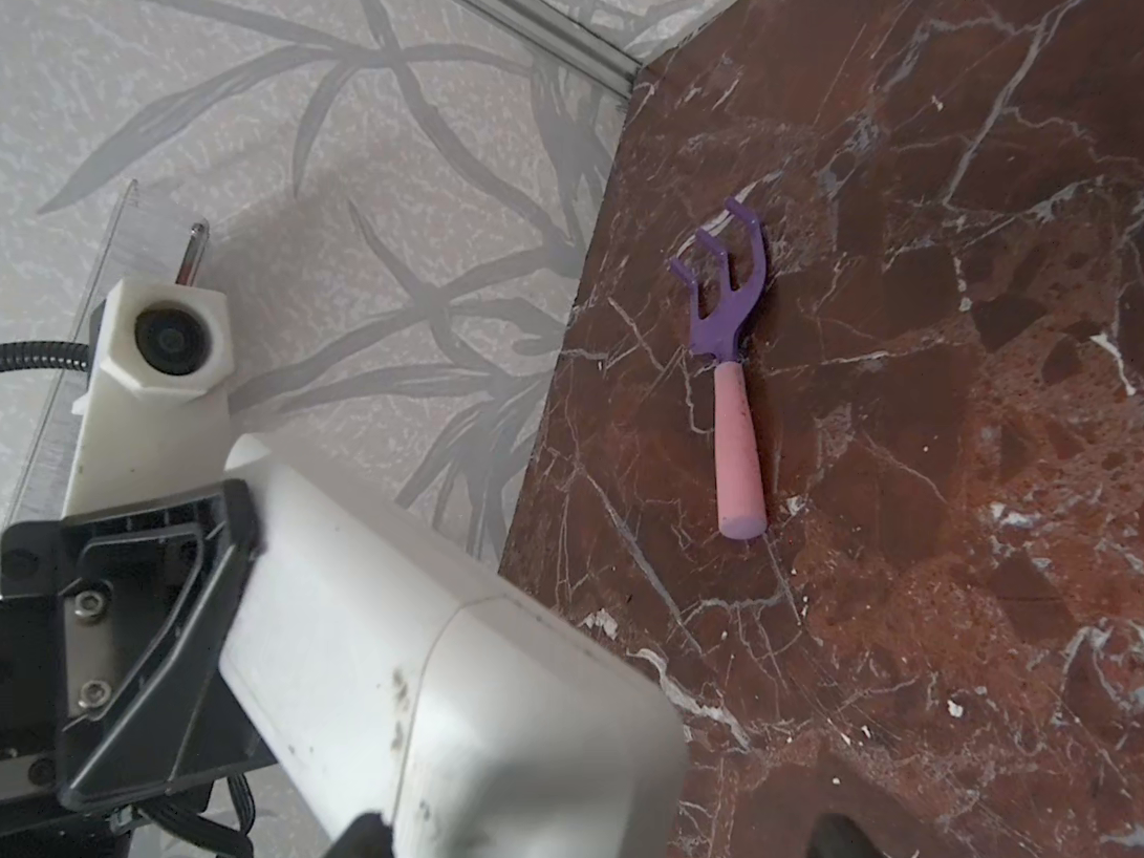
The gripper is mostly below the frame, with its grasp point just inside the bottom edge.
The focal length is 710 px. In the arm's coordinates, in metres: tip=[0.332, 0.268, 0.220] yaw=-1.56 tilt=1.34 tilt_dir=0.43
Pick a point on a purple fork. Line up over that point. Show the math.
Purple fork: at (733, 384)
Going straight down, the gripper lands at: (582, 846)
Offset right in the image ≈ -0.141 m (measured in the arm's xy plane; from this camera angle, the point appears right of the landing spot)
Offset up in the image ≈ 0.258 m
Image right, in the arm's axes = (cos(yaw), sin(yaw)) = (cos(-1.56), sin(-1.56)) = (0.011, -1.000)
Image up, in the arm's axes = (-sin(yaw), cos(yaw)) = (1.000, 0.011)
Move = offset right * image right + offset up * image up = -0.141 * (0.011, -1.000) + 0.258 * (1.000, 0.011) = (0.256, 0.144) m
Target = tip + move = (0.332, 0.268) + (0.256, 0.144) = (0.588, 0.412) m
Length of the move = sqrt(0.256^2 + 0.144^2) = 0.294 m
Lined up before moving (within 0.02 m)? 0.294 >= 0.02, so no
